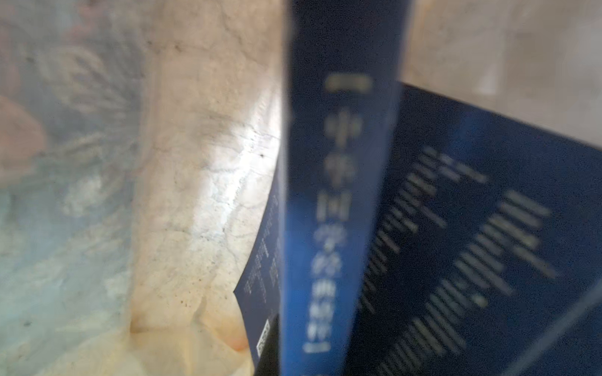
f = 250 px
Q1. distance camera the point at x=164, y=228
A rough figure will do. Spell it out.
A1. twelve centimetres

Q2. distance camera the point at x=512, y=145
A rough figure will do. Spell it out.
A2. six centimetres

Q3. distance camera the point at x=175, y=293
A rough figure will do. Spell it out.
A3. fifteen centimetres

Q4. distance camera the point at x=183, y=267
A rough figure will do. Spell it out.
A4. fourteen centimetres

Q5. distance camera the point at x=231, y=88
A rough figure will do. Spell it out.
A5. eleven centimetres

